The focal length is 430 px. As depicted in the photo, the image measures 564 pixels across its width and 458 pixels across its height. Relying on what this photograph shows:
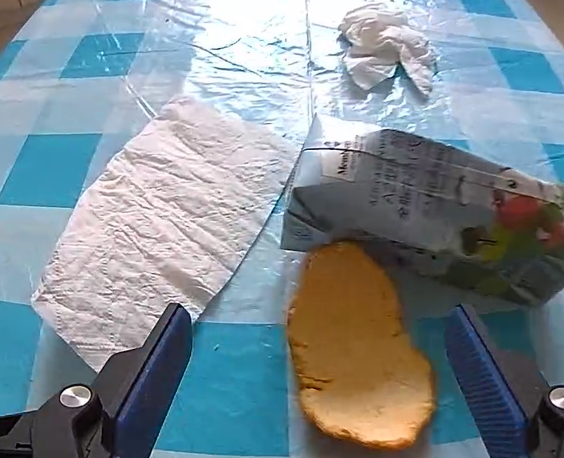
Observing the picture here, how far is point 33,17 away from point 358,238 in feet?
1.185

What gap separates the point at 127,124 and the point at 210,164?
6.6 cm

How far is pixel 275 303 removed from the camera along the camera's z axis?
184 mm

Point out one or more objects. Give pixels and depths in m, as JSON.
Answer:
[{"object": "blue checked table", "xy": [73, 177], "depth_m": 0.220}, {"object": "drink carton", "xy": [432, 212], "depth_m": 0.156}, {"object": "flat white paper towel", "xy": [172, 226], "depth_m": 0.193}, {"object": "crumpled tissue", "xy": [383, 43], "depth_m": 0.272}, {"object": "orange peel", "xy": [355, 360], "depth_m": 0.162}]

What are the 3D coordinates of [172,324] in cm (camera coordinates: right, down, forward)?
(-2.8, 2.5, 10.7)

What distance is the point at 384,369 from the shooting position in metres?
0.160

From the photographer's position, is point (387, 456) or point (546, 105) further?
point (546, 105)

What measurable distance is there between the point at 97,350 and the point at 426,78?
0.830ft

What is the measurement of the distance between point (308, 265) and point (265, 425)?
65mm

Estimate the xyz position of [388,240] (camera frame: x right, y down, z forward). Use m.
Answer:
(0.040, 0.005, 0.160)

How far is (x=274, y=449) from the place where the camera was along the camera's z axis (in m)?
0.148

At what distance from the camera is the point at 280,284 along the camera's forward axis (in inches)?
7.44

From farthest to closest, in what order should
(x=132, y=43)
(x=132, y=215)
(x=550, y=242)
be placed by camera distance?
(x=132, y=43)
(x=132, y=215)
(x=550, y=242)

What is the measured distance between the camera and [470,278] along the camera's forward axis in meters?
0.174

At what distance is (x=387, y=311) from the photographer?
0.169m

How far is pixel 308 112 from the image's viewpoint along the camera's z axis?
0.821 feet

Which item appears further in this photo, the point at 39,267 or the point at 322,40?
the point at 322,40

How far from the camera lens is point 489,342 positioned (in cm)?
9.1
